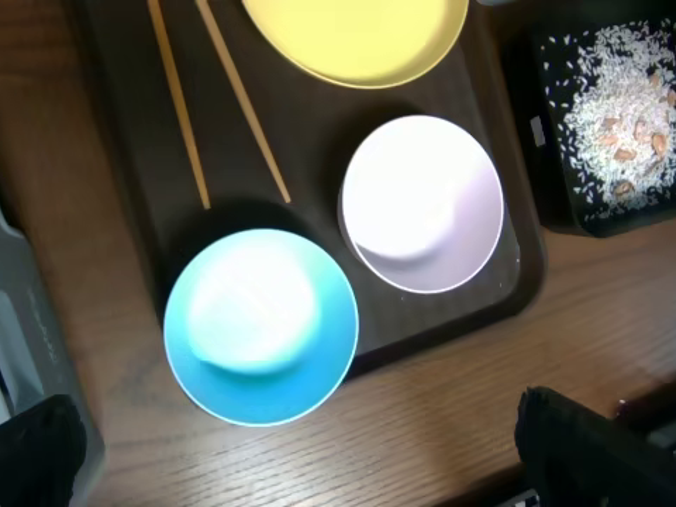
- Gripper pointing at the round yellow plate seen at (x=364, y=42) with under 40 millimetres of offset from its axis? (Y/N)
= N
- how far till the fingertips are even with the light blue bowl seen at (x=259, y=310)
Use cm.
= 20.2
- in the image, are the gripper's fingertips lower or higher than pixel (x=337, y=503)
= higher
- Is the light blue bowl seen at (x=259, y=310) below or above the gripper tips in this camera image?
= above
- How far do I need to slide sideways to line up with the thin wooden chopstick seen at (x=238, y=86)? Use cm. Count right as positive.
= -3.9
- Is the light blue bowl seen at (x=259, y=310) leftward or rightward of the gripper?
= left
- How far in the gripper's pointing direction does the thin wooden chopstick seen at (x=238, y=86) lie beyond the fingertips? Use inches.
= 10.8
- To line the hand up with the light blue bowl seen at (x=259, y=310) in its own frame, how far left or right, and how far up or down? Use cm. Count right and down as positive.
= -2.3, 10.5
